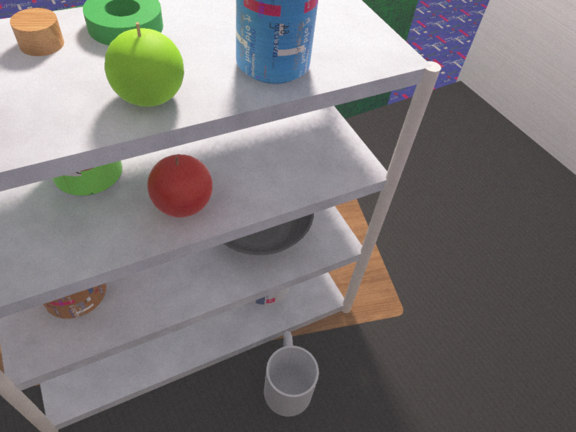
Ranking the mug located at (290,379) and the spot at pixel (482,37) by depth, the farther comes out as the spot at pixel (482,37).
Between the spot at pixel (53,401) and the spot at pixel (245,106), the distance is 0.539 m.
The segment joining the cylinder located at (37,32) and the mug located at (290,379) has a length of 0.570 m.
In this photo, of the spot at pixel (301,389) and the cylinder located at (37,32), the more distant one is the spot at pixel (301,389).
